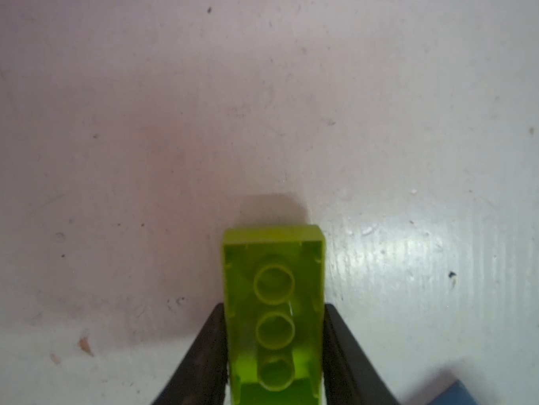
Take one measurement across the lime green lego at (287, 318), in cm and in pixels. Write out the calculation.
True size ≈ 2.9 cm
Endpoints: (225, 318), (323, 318)
Size in pixels = 323 − 225 = 98 px
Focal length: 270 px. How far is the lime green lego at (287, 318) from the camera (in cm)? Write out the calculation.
Distance from the camera = focal length × true size / size in pixels = 270 × 2.9 / 98 = 8.0 cm
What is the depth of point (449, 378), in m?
0.112
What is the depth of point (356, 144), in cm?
8.8
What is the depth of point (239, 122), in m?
0.085
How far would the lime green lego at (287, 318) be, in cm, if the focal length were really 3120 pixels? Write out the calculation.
Distance from the camera = focal length × true size / size in pixels = 3120 × 2.9 / 98 = 92.3 cm
